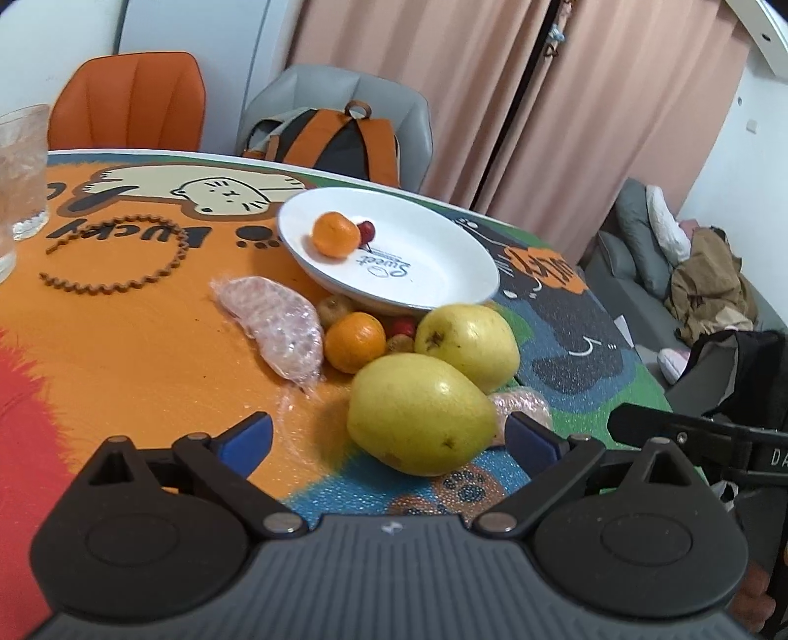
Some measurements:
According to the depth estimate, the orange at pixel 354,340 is 0.216 m from the camera.
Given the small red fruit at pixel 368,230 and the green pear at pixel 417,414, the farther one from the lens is the small red fruit.
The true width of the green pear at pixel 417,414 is 0.074 m.
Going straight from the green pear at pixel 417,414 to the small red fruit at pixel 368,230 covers 0.223 m.
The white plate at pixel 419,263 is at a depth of 0.364 m.
